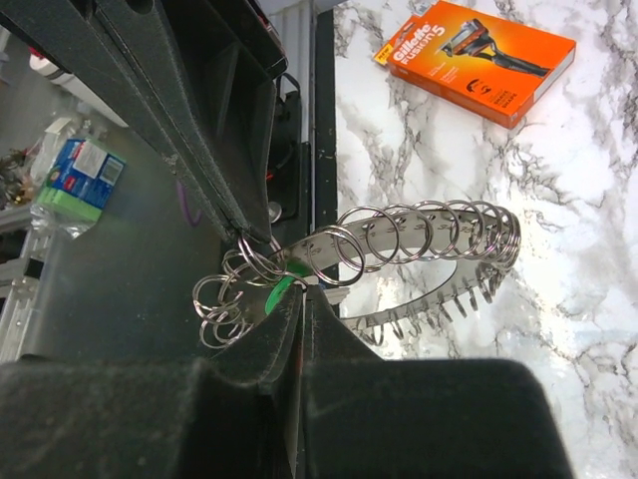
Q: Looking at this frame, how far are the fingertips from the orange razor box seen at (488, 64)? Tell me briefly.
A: The orange razor box seen at (488, 64) is 38.8 cm away.
